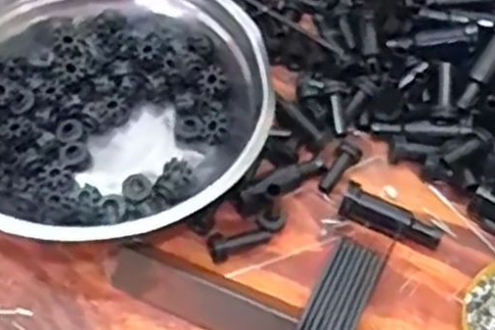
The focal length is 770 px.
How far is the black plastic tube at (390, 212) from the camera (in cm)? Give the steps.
Opposite edges: (343, 196), (437, 247)
Physical span ~ 6.7 cm
Span in the image = sqrt((437 - 343)**2 + (247 - 196)**2) = 107 px
Distance from the camera = focal length * physical span / span in the image = 770 * 6.7 / 107 = 48.2 cm
